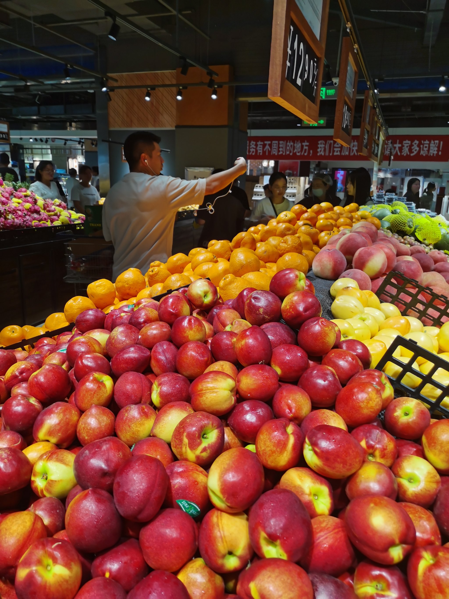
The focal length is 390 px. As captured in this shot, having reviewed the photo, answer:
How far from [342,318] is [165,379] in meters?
0.95

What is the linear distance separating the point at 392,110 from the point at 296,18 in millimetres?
14148

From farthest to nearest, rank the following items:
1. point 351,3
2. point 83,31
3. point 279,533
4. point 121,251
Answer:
point 83,31 > point 351,3 > point 121,251 > point 279,533

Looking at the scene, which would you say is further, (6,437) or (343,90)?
(343,90)

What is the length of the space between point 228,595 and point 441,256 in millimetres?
3088

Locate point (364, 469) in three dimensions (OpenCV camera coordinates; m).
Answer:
(0.31, 0.37, 0.86)

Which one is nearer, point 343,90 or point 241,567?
point 241,567

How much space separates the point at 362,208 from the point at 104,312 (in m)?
3.83

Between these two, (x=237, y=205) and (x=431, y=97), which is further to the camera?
(x=431, y=97)

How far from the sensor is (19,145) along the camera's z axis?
59.5 feet

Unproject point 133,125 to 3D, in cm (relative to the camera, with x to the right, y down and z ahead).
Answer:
(-240, -460, 1038)

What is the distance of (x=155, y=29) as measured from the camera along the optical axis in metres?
9.40

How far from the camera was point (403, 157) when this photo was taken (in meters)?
12.5

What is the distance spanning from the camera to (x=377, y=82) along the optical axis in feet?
26.4

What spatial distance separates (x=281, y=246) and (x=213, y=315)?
1.19 m

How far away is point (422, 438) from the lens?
1021 millimetres

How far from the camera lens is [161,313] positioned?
136cm

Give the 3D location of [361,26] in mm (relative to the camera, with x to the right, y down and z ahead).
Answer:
(3000, -5985, 8602)

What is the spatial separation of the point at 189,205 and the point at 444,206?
43.2 feet

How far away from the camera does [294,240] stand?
244 cm

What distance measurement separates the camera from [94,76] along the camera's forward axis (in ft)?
32.9

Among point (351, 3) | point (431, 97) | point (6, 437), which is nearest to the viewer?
point (6, 437)

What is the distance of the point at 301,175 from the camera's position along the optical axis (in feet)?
47.6
